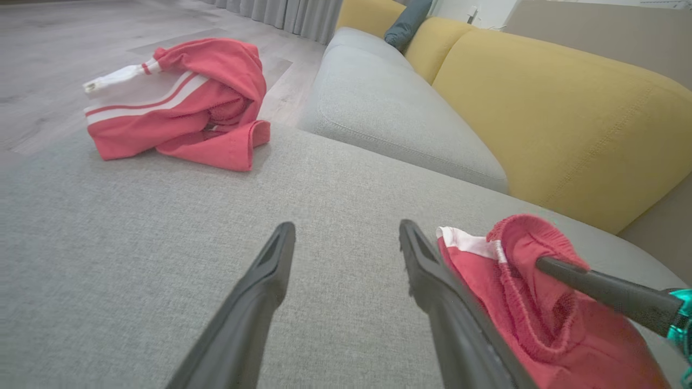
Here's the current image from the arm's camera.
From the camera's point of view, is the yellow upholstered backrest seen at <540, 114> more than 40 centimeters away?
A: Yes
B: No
A
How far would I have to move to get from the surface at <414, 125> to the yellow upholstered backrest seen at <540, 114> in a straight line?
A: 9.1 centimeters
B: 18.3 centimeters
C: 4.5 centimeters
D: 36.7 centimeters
D
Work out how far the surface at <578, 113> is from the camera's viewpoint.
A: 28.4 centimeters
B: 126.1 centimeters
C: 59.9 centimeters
C
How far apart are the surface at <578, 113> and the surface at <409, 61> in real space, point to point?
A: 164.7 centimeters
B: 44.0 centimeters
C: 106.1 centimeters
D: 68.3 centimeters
A
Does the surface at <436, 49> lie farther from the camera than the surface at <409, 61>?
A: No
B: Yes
A
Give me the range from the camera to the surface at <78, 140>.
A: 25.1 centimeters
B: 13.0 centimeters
A
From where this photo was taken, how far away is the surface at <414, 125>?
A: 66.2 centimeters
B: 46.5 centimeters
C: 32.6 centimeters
A
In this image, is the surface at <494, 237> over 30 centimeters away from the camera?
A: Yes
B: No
B
